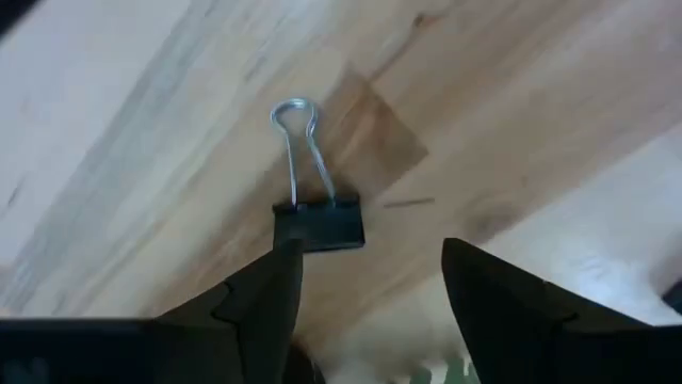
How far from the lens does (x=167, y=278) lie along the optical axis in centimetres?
15.8

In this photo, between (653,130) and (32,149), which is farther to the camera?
(32,149)

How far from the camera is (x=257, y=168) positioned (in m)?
0.127

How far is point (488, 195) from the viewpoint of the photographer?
0.125 meters

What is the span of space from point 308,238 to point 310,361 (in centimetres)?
8.0

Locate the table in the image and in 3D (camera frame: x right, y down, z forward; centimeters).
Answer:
(129,139), at (-7.9, -2.1, 12.6)

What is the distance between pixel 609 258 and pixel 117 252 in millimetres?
205

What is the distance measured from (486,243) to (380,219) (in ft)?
0.139

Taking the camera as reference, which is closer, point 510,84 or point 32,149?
point 510,84

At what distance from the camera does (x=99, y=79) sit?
4.59 inches

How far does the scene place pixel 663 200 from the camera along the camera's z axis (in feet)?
0.392

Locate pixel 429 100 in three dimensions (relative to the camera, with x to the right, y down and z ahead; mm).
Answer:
(28, -30, 111)

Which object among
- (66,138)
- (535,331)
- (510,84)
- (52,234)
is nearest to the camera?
(535,331)

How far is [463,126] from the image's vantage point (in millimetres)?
114

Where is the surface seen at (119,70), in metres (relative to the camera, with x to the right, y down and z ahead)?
(-0.075, -0.042, 0.115)

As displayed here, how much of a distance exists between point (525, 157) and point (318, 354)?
0.434 ft

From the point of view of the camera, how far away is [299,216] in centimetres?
12.8

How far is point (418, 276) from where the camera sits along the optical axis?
0.474 feet
